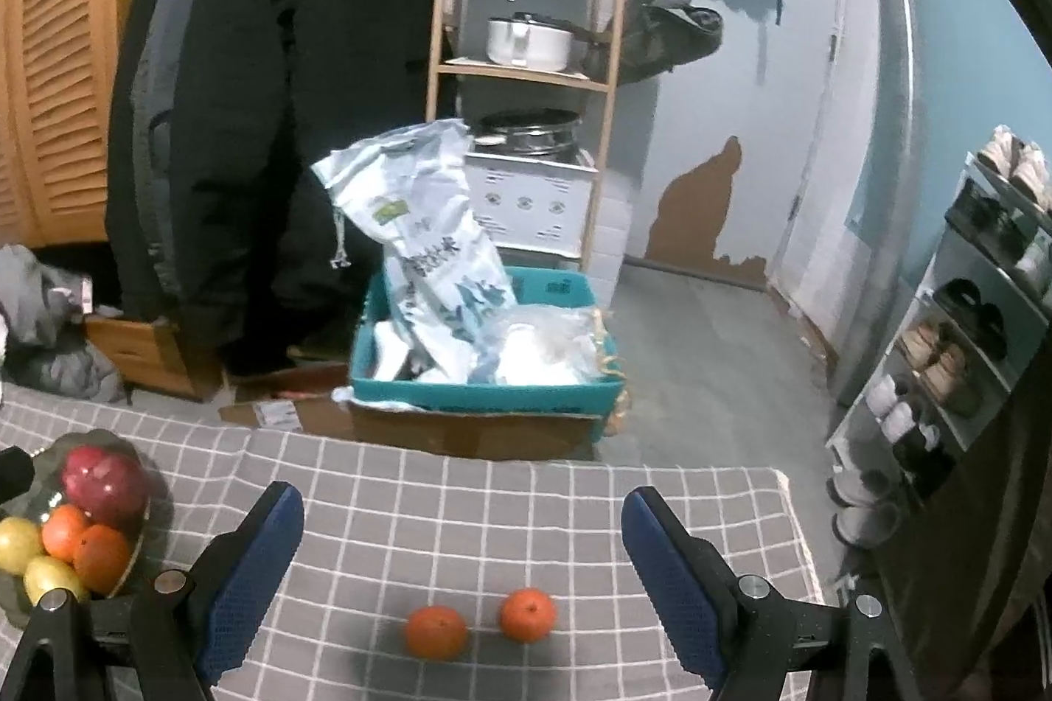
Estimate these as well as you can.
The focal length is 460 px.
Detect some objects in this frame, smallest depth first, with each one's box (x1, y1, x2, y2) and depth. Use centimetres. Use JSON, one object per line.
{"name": "red apple", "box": [63, 447, 148, 528], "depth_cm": 29.3}
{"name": "white plastic bag", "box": [313, 119, 515, 383], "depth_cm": 55.4}
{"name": "white cooking pot", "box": [487, 13, 573, 72], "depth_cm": 58.9}
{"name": "white plastic bag", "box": [470, 304, 607, 386], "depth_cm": 59.7}
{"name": "teal plastic bin", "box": [350, 267, 623, 439], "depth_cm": 74.6}

